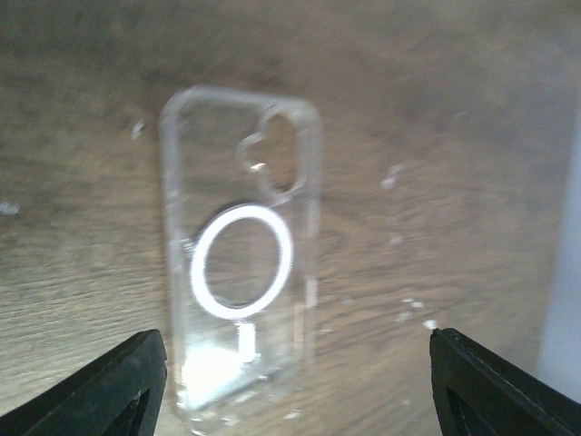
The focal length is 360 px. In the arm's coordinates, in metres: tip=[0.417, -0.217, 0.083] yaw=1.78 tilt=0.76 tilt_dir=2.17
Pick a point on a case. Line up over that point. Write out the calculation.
Case: at (242, 232)
Where the gripper would land: (177, 280)
Gap right in the picture ≈ 0.034 m
Gap up in the picture ≈ 0.016 m
Picture right, in the arm's axes = (cos(yaw), sin(yaw)) = (cos(1.78), sin(1.78)) = (-0.208, 0.978)
Picture up, in the arm's axes = (-sin(yaw), cos(yaw)) = (-0.978, -0.208)
Move = gap right × picture right + gap up × picture up = 0.034 × (-0.208, 0.978) + 0.016 × (-0.978, -0.208) = (-0.023, 0.030) m
Target = tip + move = (0.417, -0.217) + (-0.023, 0.030) = (0.394, -0.187) m
Length of the move = √((-0.023)² + 0.030²) = 0.038 m
Lined up before the move (within 0.02 m)? 0.038 ≥ 0.02, so no
